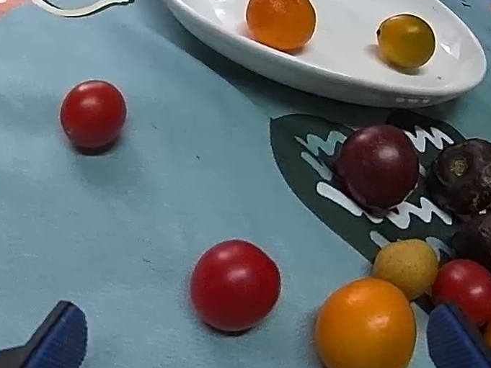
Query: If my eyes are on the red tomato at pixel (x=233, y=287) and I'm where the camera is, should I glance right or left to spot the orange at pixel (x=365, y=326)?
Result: Right.
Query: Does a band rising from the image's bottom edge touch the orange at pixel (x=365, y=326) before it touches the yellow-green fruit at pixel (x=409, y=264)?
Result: Yes.
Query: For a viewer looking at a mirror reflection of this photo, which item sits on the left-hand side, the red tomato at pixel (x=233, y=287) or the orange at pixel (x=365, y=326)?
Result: The orange.
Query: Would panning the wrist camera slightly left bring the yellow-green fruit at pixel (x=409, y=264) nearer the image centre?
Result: No.
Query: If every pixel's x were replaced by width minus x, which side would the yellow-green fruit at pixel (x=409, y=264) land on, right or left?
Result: Left.
